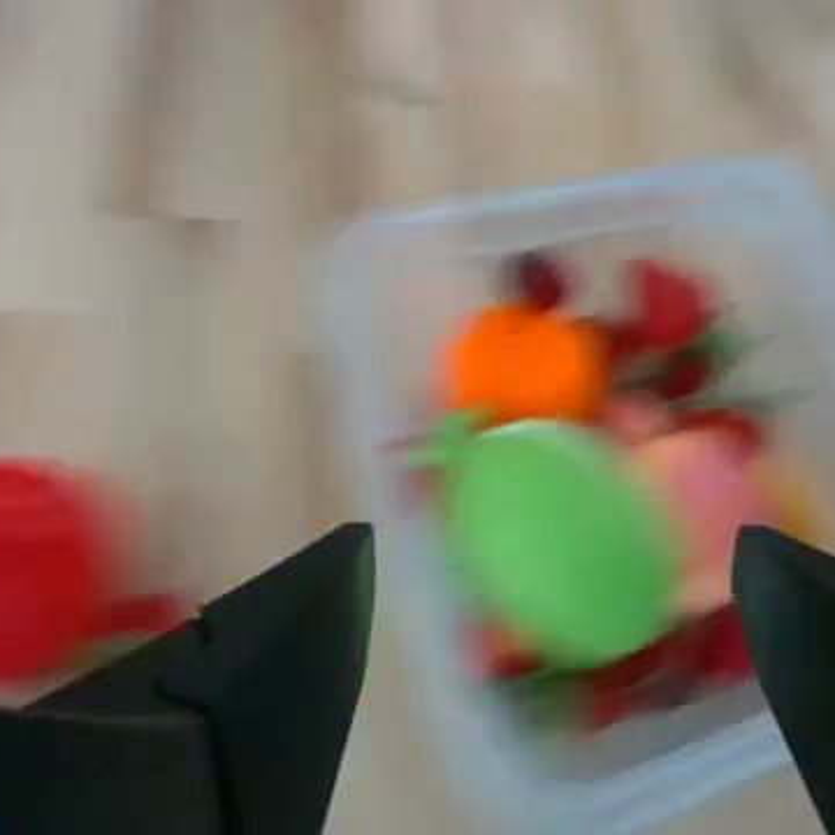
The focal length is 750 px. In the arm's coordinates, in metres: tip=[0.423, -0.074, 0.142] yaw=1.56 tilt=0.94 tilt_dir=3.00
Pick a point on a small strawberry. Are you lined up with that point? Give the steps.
Small strawberry: pixel (676, 316)
Spot straight below the gripper: (445, 732)
Offset right in the picture: about 0.072 m
Offset up in the picture: about 0.132 m
Picture right, in the arm's axes = (cos(yaw), sin(yaw)) = (cos(1.56), sin(1.56)) = (0.011, 1.000)
Picture up, in the arm's axes = (-sin(yaw), cos(yaw)) = (-1.000, 0.011)
Move = offset right * picture right + offset up * picture up = 0.072 * (0.011, 1.000) + 0.132 * (-1.000, 0.011) = (-0.131, 0.073) m
Target = tip + move = (0.423, -0.074) + (-0.131, 0.073) = (0.292, -0.001) m
Distance to move = sqrt((-0.131)^2 + 0.073^2) = 0.150 m
Lined up (within 0.02 m)? 0.150 >= 0.02, so no
